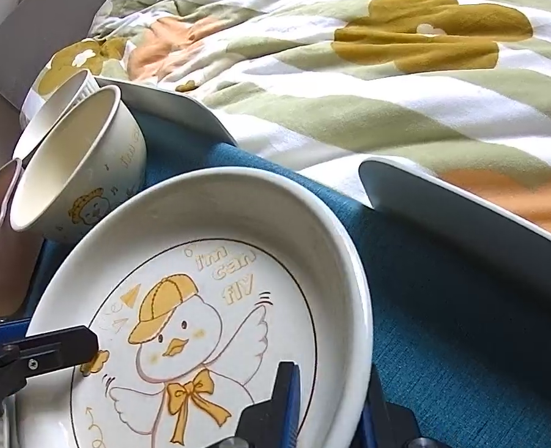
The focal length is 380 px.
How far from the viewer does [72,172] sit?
256 millimetres

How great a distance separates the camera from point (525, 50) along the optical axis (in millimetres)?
369

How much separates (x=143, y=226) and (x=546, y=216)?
12.42 inches

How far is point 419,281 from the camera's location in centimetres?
12.5

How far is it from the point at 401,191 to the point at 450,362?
0.060 metres

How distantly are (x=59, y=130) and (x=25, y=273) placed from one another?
0.375ft

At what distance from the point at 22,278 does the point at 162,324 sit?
188 millimetres

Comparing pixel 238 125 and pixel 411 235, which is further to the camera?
pixel 238 125

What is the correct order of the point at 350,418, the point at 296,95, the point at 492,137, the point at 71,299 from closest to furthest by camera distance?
the point at 350,418 → the point at 71,299 → the point at 492,137 → the point at 296,95

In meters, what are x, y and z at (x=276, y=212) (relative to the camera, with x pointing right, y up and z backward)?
(0.000, 0.004, -0.140)

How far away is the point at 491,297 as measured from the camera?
0.110 m

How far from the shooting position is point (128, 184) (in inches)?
8.48

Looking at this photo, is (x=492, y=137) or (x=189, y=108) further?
(x=492, y=137)

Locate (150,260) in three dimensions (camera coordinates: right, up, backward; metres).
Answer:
(-0.060, -0.016, -0.172)

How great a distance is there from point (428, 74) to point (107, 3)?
1093 millimetres

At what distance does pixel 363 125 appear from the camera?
0.393 metres

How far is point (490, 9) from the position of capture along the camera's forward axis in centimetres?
42.4

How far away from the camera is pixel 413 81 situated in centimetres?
39.5

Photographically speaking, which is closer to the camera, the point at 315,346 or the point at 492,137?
the point at 315,346

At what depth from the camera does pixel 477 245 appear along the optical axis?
11.2cm

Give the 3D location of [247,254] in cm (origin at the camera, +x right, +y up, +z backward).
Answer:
(-1.1, -1.2, -15.1)

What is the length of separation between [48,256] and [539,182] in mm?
434

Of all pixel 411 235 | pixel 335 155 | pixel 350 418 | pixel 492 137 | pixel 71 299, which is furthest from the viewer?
pixel 335 155
